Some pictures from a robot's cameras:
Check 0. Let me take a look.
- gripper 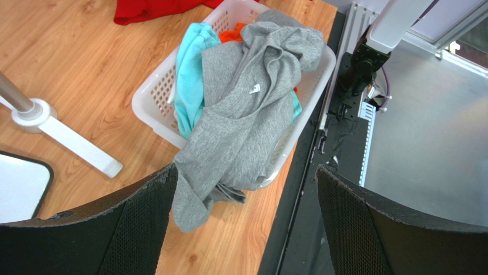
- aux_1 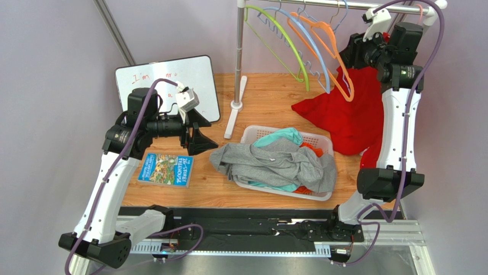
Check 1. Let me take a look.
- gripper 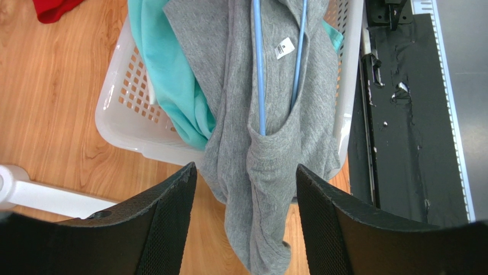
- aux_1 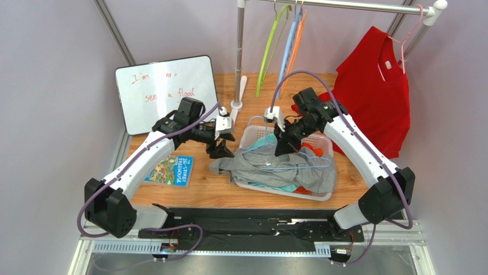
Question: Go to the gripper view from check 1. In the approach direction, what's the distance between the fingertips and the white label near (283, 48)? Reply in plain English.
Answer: For the fingertips to be even with the white label near (283, 48), the arm must advance 5.1 inches.

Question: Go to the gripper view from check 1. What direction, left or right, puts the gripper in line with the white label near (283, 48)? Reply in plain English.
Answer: Relative to my fingers, the white label near (283, 48) is on my right.

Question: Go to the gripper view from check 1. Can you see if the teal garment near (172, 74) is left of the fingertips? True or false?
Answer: True

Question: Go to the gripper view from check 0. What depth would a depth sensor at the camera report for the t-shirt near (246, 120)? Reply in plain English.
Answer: The z-distance from the camera to the t-shirt near (246, 120) is 14.0 inches.

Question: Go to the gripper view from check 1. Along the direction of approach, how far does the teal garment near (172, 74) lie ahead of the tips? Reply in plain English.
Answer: The approach depth from the fingertips to the teal garment near (172, 74) is about 5.7 inches.

